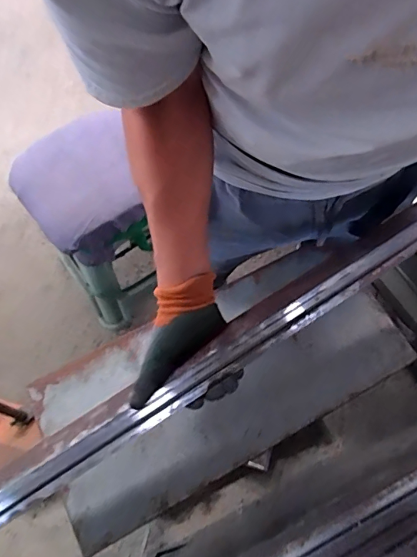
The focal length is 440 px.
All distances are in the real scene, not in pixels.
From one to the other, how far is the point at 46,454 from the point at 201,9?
1.580 ft

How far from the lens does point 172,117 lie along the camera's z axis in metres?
0.44

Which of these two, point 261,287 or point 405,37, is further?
point 261,287

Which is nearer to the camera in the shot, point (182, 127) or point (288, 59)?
point (288, 59)

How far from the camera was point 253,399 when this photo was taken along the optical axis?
2.124 ft

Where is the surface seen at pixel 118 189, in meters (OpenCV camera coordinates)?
(-0.216, -0.216, 1.048)

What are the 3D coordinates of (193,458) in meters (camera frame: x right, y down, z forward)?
(-0.021, 0.252, 0.625)

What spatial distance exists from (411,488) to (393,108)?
16.69 inches

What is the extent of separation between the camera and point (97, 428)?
50.8 centimetres

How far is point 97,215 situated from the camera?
102.9cm

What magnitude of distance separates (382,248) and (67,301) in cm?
116.5

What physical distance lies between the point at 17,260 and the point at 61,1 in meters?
1.50

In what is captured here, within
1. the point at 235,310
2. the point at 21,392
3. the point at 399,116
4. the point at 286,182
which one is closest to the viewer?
the point at 399,116

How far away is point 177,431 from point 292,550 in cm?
21.8

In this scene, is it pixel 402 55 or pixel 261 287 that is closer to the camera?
pixel 402 55

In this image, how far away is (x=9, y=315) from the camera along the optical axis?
1486 mm

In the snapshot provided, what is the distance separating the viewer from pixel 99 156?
1.09 metres

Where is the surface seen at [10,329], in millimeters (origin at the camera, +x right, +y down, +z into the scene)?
(-654, 165, 1465)

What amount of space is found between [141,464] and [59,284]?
39.88 inches

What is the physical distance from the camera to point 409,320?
1150mm

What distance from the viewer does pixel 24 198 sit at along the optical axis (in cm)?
108.1

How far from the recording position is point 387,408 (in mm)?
1307

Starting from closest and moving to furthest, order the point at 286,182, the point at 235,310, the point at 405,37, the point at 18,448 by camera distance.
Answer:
1. the point at 405,37
2. the point at 286,182
3. the point at 235,310
4. the point at 18,448
